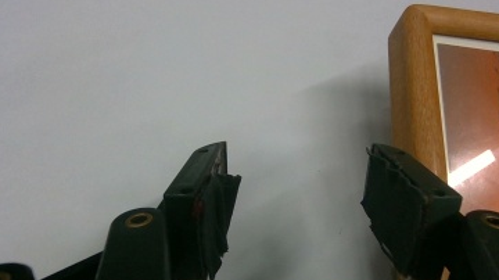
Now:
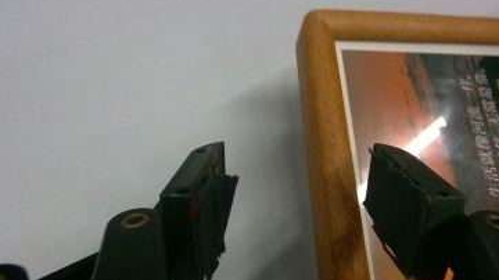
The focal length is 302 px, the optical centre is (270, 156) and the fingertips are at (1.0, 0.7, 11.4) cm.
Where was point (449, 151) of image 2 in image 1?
out of view
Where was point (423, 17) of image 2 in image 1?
out of view
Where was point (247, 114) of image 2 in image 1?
[319, 104]
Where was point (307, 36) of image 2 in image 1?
[406, 27]
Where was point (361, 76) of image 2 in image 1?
[454, 70]
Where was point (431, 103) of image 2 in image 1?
out of view
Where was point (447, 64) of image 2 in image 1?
out of view
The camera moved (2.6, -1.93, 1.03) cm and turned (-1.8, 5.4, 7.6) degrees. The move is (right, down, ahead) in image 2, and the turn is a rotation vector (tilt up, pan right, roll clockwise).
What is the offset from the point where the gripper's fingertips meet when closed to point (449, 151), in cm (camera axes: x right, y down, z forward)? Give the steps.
In image 1: out of view, so can't triangulate
Depth ≈ 12.9 cm
Right of the camera = (x − centre x) × depth / focal length = (449 − 270) × 12.9 / 302 = 7.6 cm
Down from the camera = (y − centre y) × depth / focal length = (151 − 156) × 12.9 / 302 = -0.2 cm
From the fingertips = (right, down, depth) − fingertips = (7.6, -0.2, 12.9) − (1.0, 0.7, 11.4) = (6.6, -0.9, 1.5) cm
Between the fingers? no
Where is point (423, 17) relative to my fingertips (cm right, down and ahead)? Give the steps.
In image 1: out of view, so can't triangulate
Depth ≈ 14.7 cm
Right of the camera = (x − centre x) × depth / focal length = (423 − 270) × 14.7 / 302 = 7.4 cm
Down from the camera = (y − centre y) × depth / focal length = (17 − 156) × 14.7 / 302 = -6.8 cm
From the fingertips = (right, down, depth) − fingertips = (7.4, -6.8, 14.7) − (1.0, 0.7, 11.4) = (6.4, -7.5, 3.3) cm
Between the fingers? no
